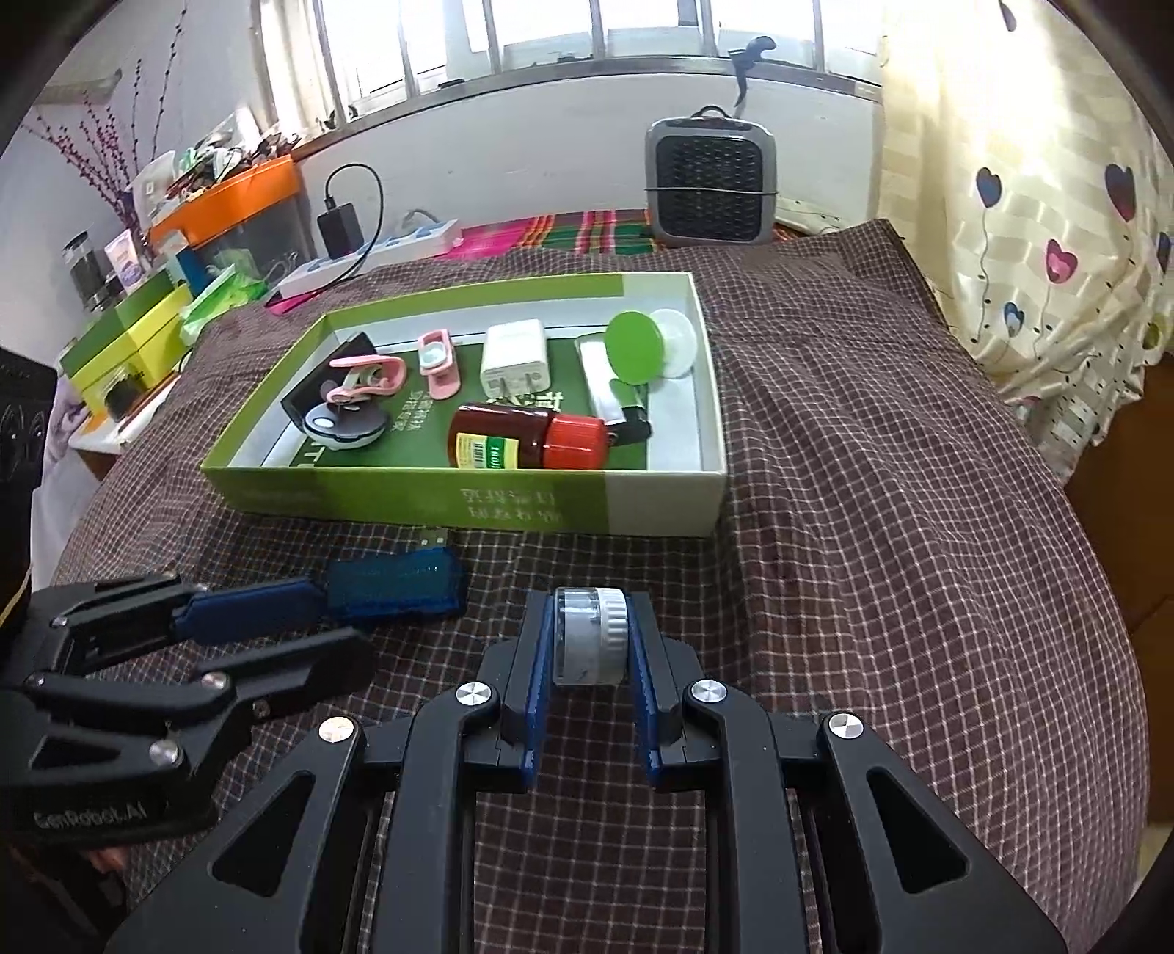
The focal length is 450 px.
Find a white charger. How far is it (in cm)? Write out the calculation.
Pixel: (515, 365)
Endpoints: (481, 362), (547, 355)
Size in the image = sqrt((547 - 481)^2 + (362 - 355)^2) = 66 px
Physical size: about 3.2 cm
Depth = focal length * physical size / size in the image = 450 * 3.2 / 66 = 21.8 cm
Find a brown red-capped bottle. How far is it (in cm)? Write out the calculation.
Pixel: (486, 435)
Endpoints: (448, 436), (607, 437)
Size in the image = sqrt((607 - 448)^2 + (437 - 436)^2) = 159 px
Physical size: about 5.8 cm
Depth = focal length * physical size / size in the image = 450 * 5.8 / 159 = 16.4 cm
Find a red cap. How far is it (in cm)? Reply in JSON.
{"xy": [577, 442], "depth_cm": 15.5}
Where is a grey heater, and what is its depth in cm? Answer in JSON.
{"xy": [711, 166], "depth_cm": 29.9}
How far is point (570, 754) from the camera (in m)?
0.114
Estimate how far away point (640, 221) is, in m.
0.452
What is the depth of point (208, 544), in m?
0.178
